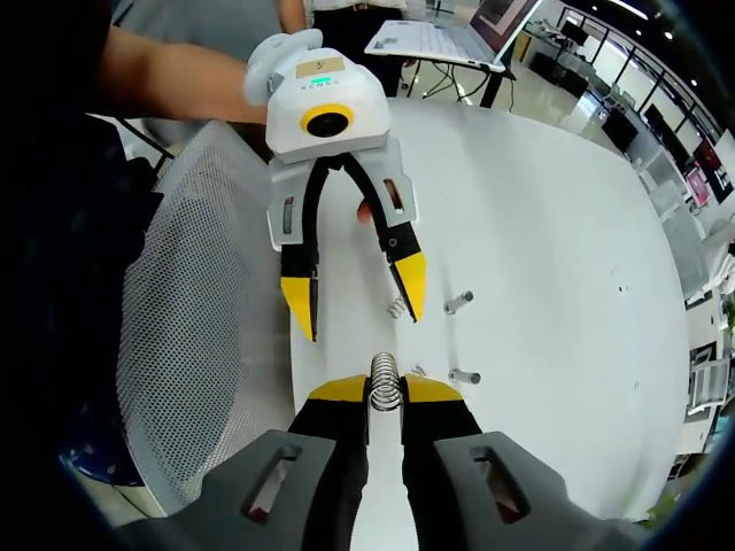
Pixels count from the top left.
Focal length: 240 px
Between point (219, 425) and point (577, 262), the more distant from the lens is point (577, 262).
The distance from the camera to point (433, 102) comes out to 46 cm.
The distance between the lens and point (377, 420) is 23 cm.
In this image, the depth of point (226, 272) is roughly 22 cm.
The distance from the camera to point (425, 216) is 33 cm.
